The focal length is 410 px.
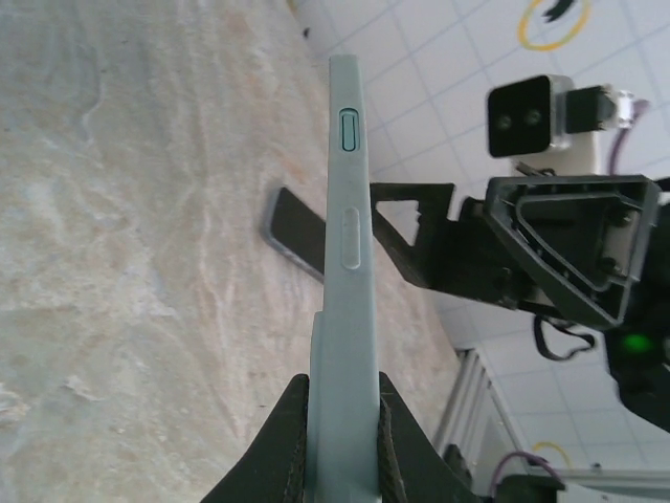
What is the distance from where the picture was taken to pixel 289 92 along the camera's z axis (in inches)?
21.03

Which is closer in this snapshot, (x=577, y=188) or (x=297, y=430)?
(x=297, y=430)

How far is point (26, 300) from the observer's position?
9.67 inches

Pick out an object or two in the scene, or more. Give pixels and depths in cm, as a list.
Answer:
- pale green case (345, 263): 8.7 cm

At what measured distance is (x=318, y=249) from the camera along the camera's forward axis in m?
0.47

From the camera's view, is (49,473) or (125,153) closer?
(49,473)

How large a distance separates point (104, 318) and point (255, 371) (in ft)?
0.45

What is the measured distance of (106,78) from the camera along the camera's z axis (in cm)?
33.2

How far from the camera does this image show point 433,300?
29.80 inches

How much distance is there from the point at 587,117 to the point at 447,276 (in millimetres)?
111

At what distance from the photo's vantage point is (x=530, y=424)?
2.514ft

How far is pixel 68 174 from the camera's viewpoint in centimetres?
28.7

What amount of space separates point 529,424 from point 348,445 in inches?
33.01

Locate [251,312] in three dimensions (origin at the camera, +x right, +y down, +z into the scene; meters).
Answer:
(-0.076, 0.054, 0.378)

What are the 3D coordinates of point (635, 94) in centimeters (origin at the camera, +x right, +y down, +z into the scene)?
(38.2, -20.1, 51.4)

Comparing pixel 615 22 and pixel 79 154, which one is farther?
pixel 615 22

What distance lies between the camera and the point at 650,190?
16.6 centimetres

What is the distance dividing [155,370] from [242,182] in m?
0.20
